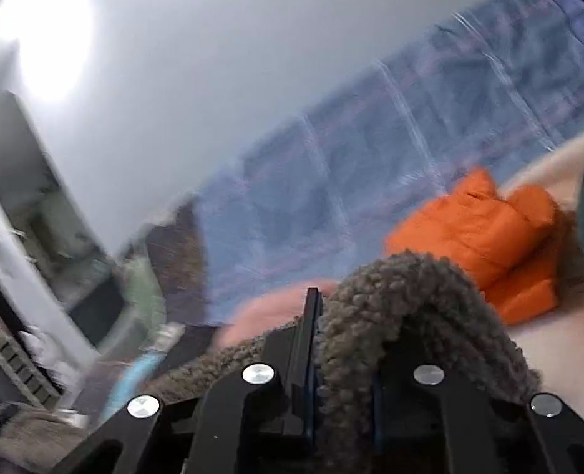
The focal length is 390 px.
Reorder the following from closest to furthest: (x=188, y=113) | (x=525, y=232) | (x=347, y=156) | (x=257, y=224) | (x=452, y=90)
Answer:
(x=525, y=232) → (x=452, y=90) → (x=347, y=156) → (x=257, y=224) → (x=188, y=113)

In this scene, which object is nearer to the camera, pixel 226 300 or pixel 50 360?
pixel 226 300

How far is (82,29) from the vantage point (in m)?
1.539

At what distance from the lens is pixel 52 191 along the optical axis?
3.737 m

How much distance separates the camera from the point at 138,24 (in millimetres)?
1434

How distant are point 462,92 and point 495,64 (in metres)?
0.132

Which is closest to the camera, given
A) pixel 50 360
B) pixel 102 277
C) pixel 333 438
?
pixel 333 438

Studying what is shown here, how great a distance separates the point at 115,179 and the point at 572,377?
6.548 ft

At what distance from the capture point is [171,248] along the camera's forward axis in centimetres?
158.6

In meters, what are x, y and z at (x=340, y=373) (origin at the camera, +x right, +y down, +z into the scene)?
(0.010, 0.031, 0.082)

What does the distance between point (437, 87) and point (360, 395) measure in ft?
3.604

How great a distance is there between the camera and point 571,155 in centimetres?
50.4

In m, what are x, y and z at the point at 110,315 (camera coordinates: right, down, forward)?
(-1.717, 0.751, 3.256)

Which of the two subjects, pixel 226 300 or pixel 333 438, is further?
pixel 226 300

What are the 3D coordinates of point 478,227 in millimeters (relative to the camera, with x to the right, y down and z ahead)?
(203, -7, 385)

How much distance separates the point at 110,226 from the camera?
6.483ft

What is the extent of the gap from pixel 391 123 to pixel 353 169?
0.182m

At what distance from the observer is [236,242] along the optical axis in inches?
53.98

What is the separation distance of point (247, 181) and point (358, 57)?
586 mm

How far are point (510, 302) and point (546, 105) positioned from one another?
74.8 cm

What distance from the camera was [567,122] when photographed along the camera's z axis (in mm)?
750

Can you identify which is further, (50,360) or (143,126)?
(50,360)

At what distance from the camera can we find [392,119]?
3.509ft
